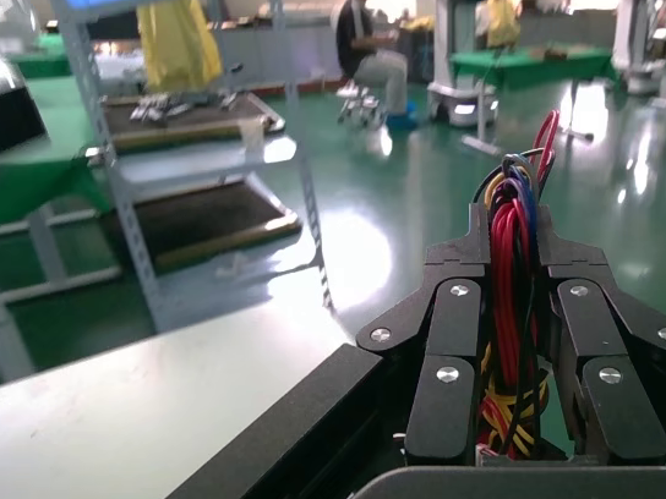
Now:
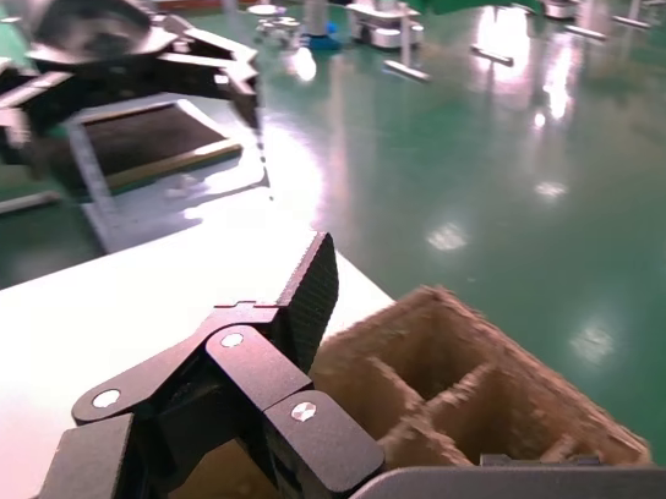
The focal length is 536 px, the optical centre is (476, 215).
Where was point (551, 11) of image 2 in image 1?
[632, 86]
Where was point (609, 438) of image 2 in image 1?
out of view
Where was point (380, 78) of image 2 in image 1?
[455, 155]
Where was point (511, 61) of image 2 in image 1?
[590, 137]
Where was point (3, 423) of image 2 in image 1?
out of view
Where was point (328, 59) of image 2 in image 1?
[406, 137]
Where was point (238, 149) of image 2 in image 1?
[297, 227]
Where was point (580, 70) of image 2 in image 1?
[664, 144]
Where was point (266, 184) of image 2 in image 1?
[319, 264]
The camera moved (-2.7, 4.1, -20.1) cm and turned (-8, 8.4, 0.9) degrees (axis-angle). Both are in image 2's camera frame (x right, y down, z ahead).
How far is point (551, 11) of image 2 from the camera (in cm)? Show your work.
Match in image 1: (632, 86)
Lens distortion: small
Without the rotation = (632, 86) rotated by (8, -8.4, -0.9) degrees = (552, 7)
Parallax in y = 7 - 11 = -4 px, too small to triangulate
Estimated depth: about 610.7 cm
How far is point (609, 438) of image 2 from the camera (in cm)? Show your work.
Match in image 1: out of view, so can't triangulate
Estimated depth: about 41.5 cm
